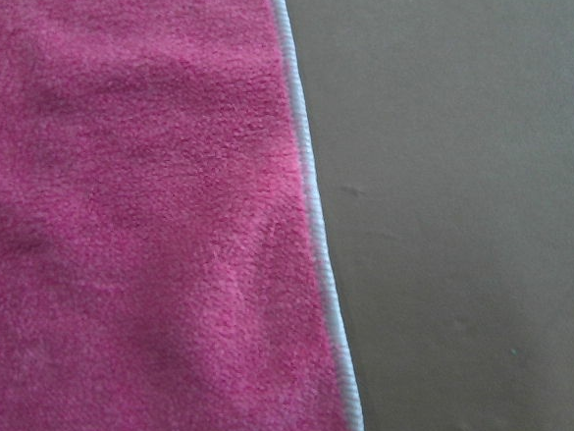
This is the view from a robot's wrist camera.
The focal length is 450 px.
(1) how far is it pixel x=411, y=55 to pixel x=283, y=428
Give it in centimeters.
Solution: 14.9
(2) depth of pixel x=87, y=148
Give it in centimeters.
Solution: 18.0
(3) What's the spatial distance between pixel x=402, y=116 and pixel x=488, y=21, in centimeters?
Solution: 5.3
(4) What's the range from the camera to pixel x=511, y=274, in centimeters?
Solution: 16.5
